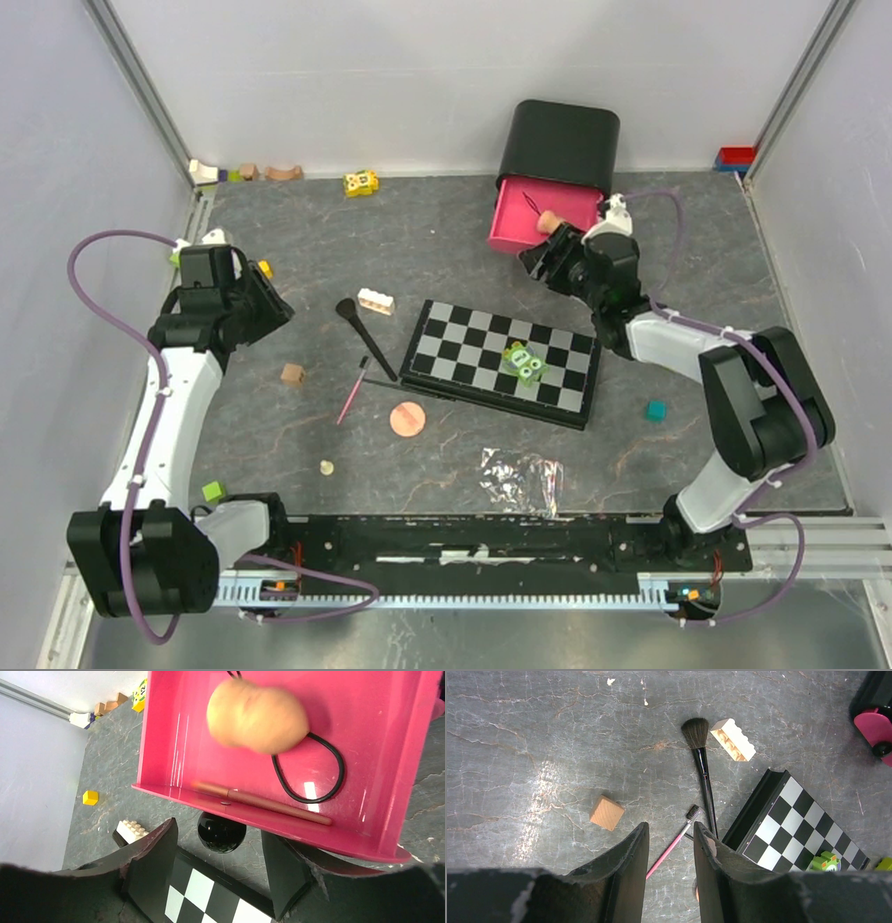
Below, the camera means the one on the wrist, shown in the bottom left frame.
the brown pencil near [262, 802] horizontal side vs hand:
Right.
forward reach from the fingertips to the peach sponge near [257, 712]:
5 cm.
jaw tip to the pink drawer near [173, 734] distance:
9 cm.
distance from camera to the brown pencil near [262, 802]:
15 cm.
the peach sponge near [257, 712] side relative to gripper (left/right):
Right.
